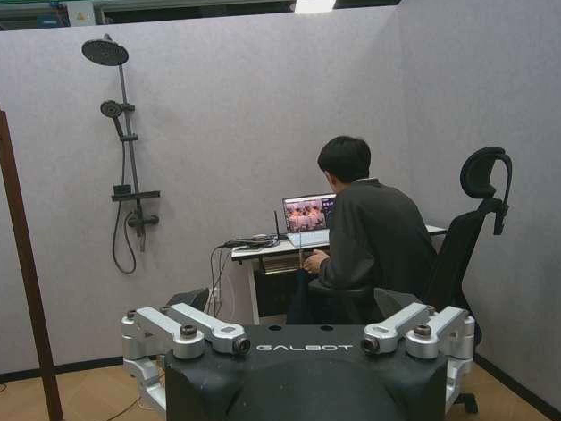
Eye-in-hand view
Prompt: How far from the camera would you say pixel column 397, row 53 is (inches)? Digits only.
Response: 93.6

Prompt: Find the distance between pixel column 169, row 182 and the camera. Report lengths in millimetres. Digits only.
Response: 2288

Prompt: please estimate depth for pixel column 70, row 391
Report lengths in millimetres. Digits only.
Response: 2083

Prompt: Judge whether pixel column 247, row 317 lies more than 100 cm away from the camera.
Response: yes

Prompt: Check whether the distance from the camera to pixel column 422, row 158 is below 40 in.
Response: no

